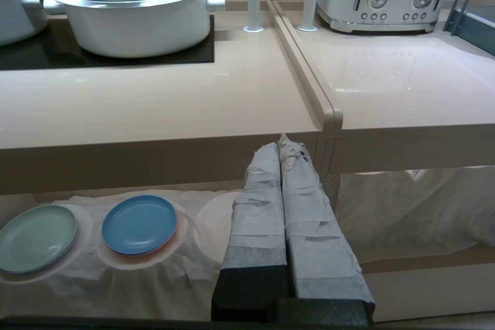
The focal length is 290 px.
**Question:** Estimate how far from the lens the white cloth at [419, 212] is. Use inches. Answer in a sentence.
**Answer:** In camera coordinates, the white cloth at [419, 212] has a depth of 31.0 inches.

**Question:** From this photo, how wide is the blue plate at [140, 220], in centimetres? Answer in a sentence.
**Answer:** For the blue plate at [140, 220], the width is 19.3 centimetres.

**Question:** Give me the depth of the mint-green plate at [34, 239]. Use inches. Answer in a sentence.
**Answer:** From where the picture was taken, the mint-green plate at [34, 239] is about 30.7 inches away.

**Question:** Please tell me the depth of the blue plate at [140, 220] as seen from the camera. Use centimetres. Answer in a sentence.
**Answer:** The distance between the lens and the blue plate at [140, 220] is 82.7 centimetres.

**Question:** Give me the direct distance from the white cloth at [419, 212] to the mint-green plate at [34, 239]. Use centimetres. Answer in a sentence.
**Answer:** The direct distance between the white cloth at [419, 212] and the mint-green plate at [34, 239] works out to 103.8 centimetres.

